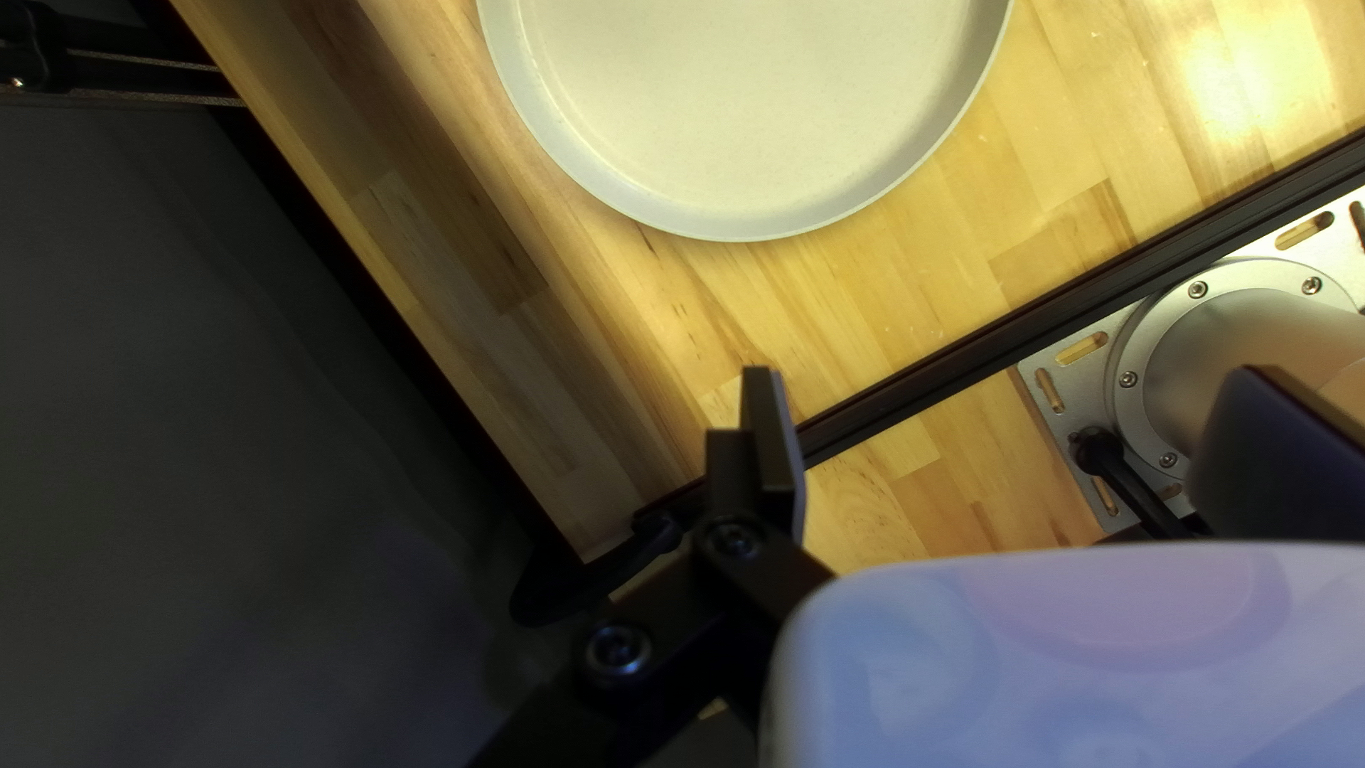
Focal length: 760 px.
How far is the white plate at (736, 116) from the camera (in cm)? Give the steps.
Actual span ~ 21.2 cm
Edges: (524, 120), (956, 120)
Span in pixels = 956 - 524 = 432 px
Depth = focal length * actual span / span in pixels = 760 * 21.2 / 432 = 37.3 cm
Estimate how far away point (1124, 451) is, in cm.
42.8
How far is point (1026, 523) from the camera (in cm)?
45.2
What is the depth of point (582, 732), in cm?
8.7
